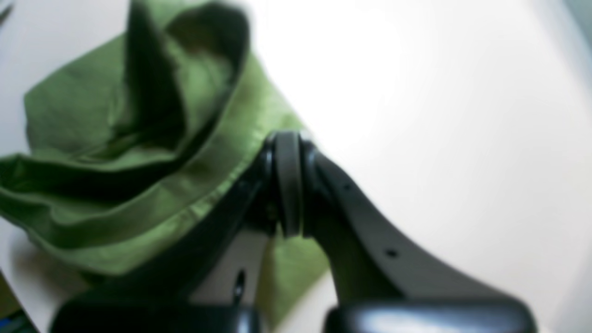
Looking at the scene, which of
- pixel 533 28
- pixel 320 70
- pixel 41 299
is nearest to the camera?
pixel 41 299

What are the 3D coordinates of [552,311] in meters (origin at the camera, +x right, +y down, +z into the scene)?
(0.266, 0.151, 0.258)

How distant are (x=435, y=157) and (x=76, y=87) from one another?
0.303 meters

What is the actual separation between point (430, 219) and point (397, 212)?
0.036m

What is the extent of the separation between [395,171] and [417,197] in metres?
0.032

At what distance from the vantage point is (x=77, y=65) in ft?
0.585

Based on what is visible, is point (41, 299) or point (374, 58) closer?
point (41, 299)

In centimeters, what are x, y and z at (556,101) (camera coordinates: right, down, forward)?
(31.7, -8.0, 30.4)

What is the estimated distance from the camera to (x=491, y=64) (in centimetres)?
28.6

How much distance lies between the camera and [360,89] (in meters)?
0.239

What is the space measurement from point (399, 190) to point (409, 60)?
0.439 ft

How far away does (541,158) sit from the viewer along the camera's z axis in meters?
0.284

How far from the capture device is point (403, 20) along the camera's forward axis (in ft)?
0.872

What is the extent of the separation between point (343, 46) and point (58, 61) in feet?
0.749

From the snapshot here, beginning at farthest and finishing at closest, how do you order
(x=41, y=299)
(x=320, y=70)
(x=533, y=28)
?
(x=533, y=28) > (x=320, y=70) > (x=41, y=299)

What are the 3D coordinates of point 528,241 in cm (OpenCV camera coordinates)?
(24.4, 7.9, 26.3)

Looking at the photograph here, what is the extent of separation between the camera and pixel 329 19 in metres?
0.243

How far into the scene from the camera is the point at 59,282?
0.166 m

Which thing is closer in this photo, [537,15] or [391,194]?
[391,194]

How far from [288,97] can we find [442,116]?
0.160m

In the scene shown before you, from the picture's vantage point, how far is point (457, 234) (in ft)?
0.795

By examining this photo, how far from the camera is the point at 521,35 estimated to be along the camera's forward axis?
308mm
